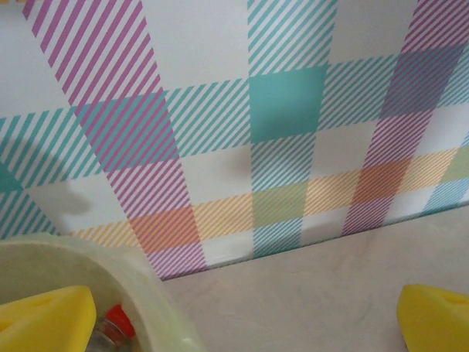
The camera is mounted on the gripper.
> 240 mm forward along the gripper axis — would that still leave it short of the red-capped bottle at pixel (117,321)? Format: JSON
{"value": false}
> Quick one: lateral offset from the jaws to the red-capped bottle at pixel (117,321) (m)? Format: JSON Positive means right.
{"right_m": -0.102}
